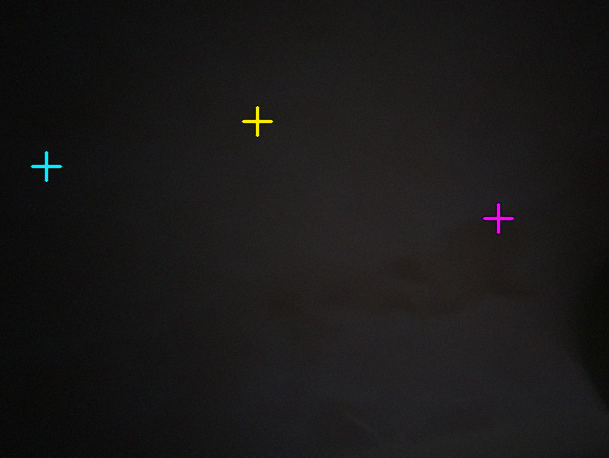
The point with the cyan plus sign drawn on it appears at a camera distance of twenty-two centimetres.
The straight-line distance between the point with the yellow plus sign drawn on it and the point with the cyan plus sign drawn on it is six centimetres.
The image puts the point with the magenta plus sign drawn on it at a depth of twenty-three centimetres.
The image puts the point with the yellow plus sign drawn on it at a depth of twenty-two centimetres.
